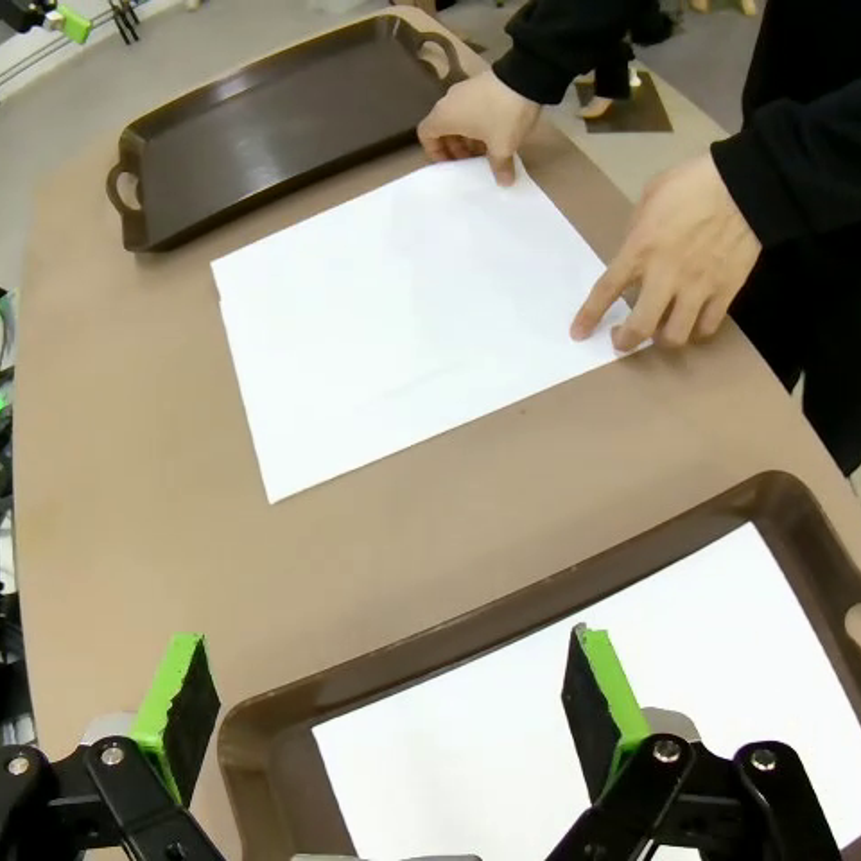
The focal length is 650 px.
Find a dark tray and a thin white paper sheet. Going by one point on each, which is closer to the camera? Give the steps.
Dark tray: at (280, 790), depth ≈ 35.4 cm
Thin white paper sheet: at (408, 313), depth ≈ 50.1 cm
Compare the depths: 35.4 < 50.1
Answer: dark tray
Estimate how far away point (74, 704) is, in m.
0.412
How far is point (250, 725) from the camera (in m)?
0.362
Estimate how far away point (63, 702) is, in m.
0.414
